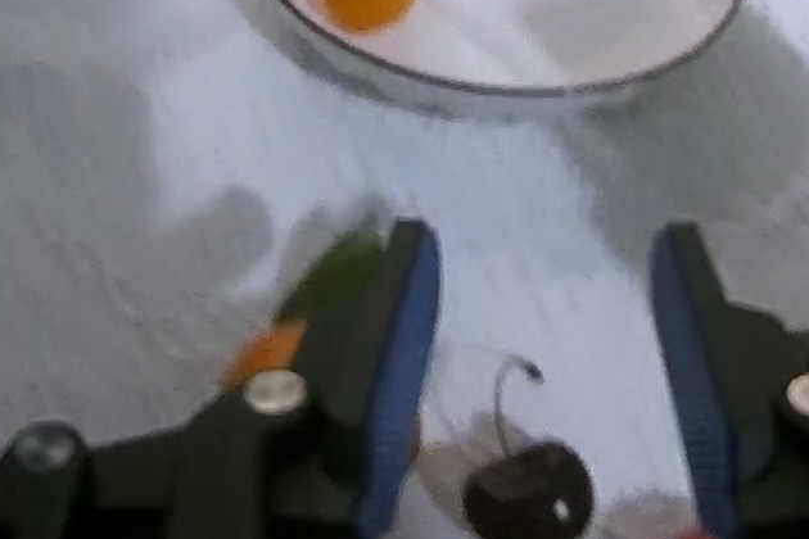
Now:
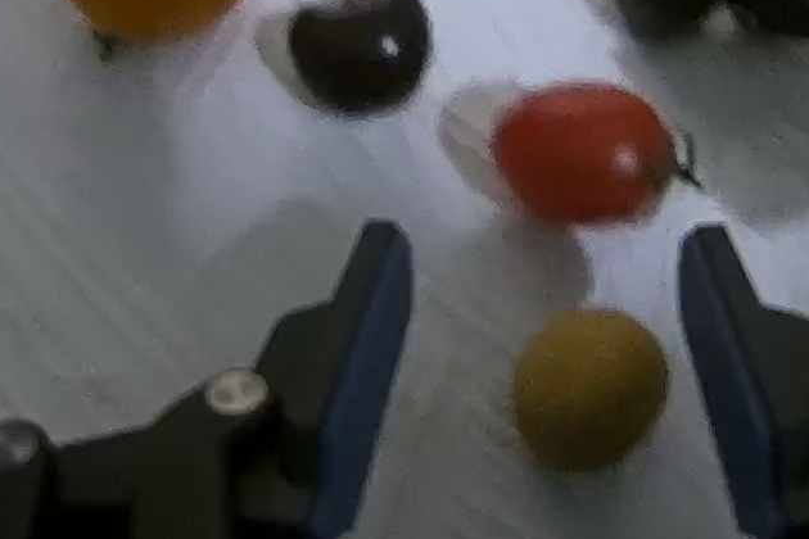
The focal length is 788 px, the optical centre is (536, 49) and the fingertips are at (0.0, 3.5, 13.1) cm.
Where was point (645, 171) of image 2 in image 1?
out of view
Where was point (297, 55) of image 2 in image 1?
[469, 509]
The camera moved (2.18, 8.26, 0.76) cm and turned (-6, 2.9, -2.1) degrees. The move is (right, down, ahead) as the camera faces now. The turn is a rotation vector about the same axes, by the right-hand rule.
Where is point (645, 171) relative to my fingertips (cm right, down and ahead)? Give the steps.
In image 1: out of view, so can't triangulate
Estimated depth ≈ 13.8 cm
Right of the camera = (x − centre x) × depth ÷ focal length = (645 − 536) × 13.8 ÷ 788 = 1.9 cm
Down from the camera = (y − centre y) × depth ÷ focal length = (171 − 49) × 13.8 ÷ 788 = 2.1 cm
From the fingertips = (right, down, depth) − fingertips = (1.9, 2.1, 13.8) − (0.0, 3.5, 13.1) = (1.9, -1.4, 0.7) cm
Between the fingers? maybe
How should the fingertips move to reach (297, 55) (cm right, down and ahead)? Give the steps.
In image 1: (469, 509)
Lens distortion: too large to triangulate
Estimated depth ≈ 14.4 cm
Right of the camera = (x − centre x) × depth ÷ focal length = (297 − 536) × 14.4 ÷ 788 = -4.4 cm
Down from the camera = (y − centre y) × depth ÷ focal length = (55 − 49) × 14.4 ÷ 788 = 0.1 cm
From the fingertips = (right, down, depth) − fingertips = (-4.4, 0.1, 14.4) − (0.0, 3.5, 13.1) = (-4.4, -3.4, 1.3) cm
Between the fingers? no
